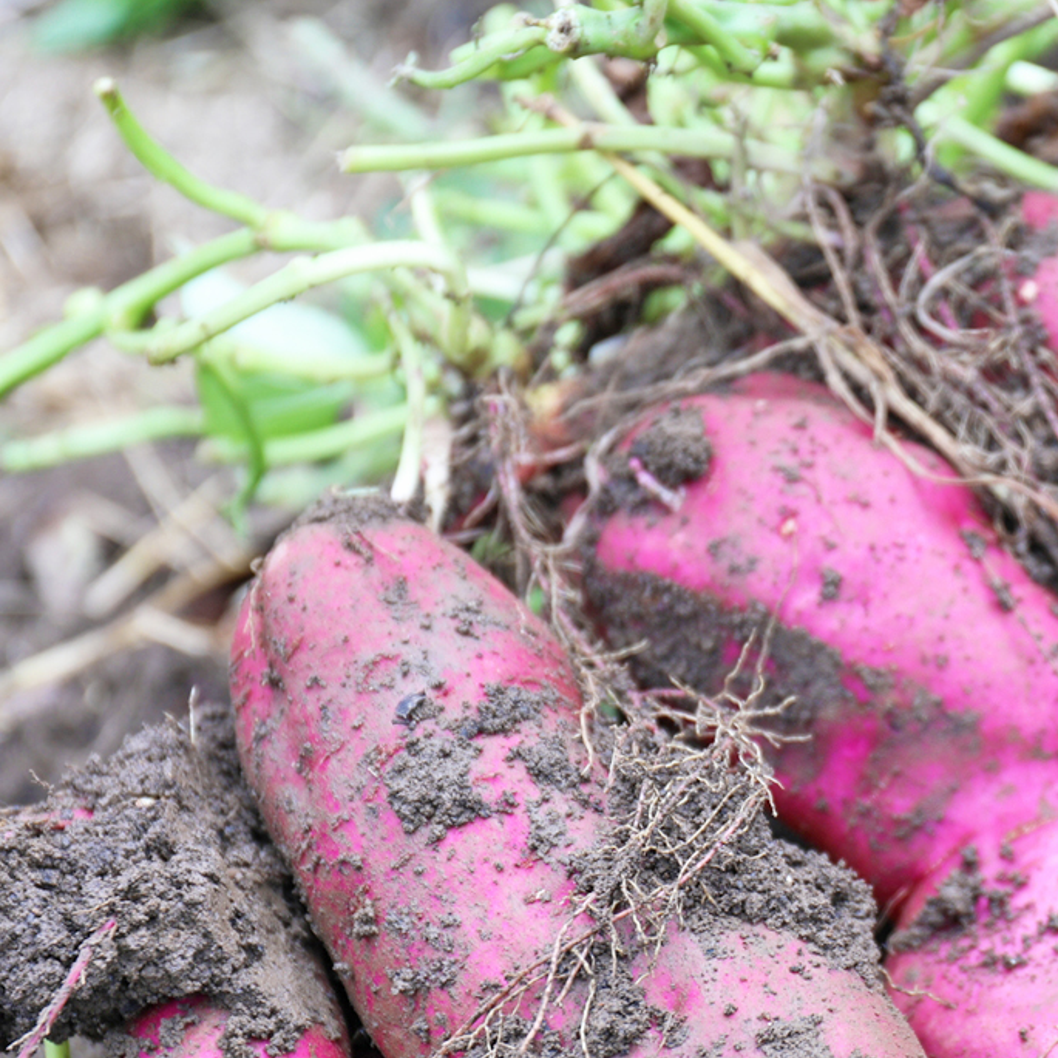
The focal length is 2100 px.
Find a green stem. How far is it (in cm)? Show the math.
Location: (572, 145)
Opposite edges: (345, 150), (827, 164)
Size in the image = sqrt((827 - 345)**2 + (164 - 150)**2) = 482 px
True size ~ 8.8 cm
Distance = focal length * true size / size in the image = 2100 * 8.8 / 482 = 38.3 cm
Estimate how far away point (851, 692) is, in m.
0.370
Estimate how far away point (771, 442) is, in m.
0.381
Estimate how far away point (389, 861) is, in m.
0.339
